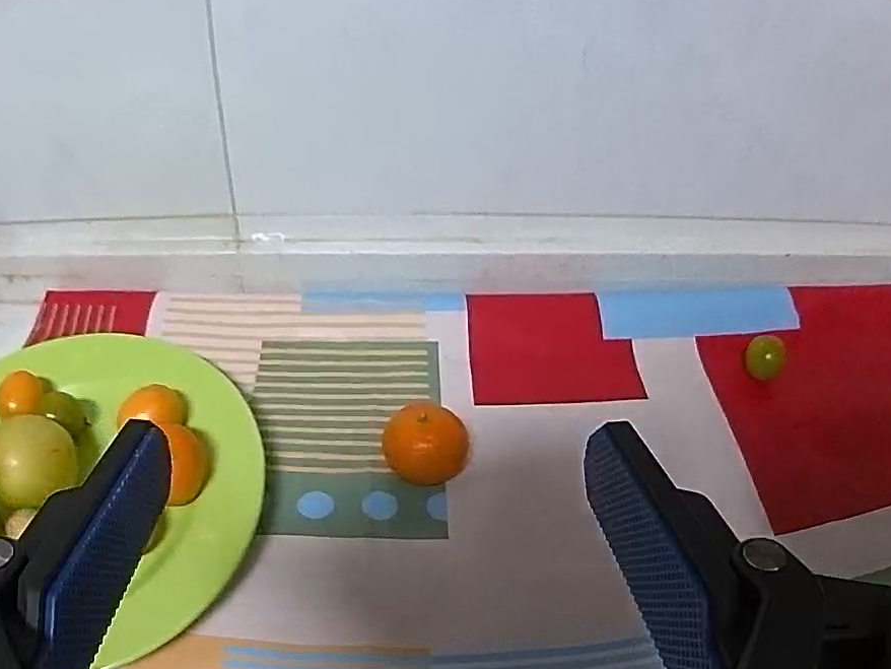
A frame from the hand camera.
Input: Does the left side of the frame lie nearer to the small green fruit at (766, 357) than the right side does? Return JSON.
Output: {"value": "no"}
Input: Splitting the picture with one vertical line so the loose orange at (426, 442) and the small green fruit at (766, 357) land on different sides, which side gets the small green fruit at (766, 357): right or left? Return JSON.
Output: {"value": "right"}
Input: Would the horizontal pixel coordinate of the centre be smaller than that of the green plate at (203, 548)? Return JSON.
Output: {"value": "no"}
Input: Pulling the green plate at (203, 548) to centre it in the picture: is the trailing edge its left or right side? Return JSON.
Output: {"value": "left"}
